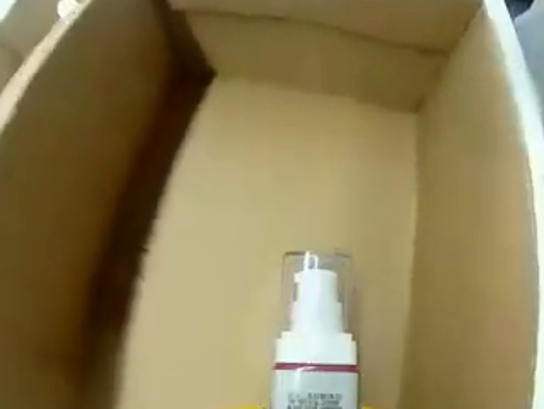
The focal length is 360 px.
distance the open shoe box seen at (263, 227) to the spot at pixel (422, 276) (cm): 7.7
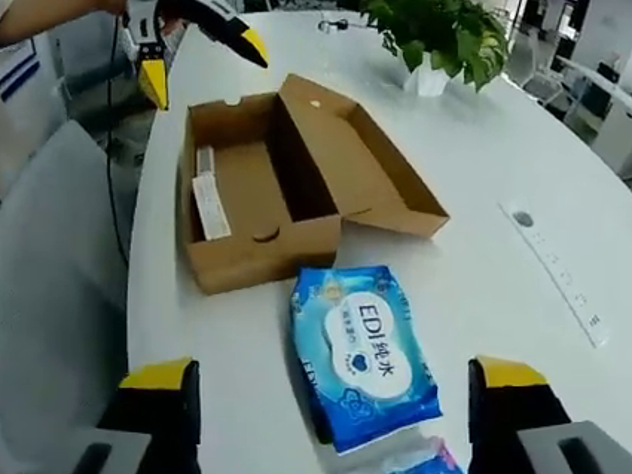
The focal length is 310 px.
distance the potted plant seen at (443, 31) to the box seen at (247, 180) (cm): 52.7
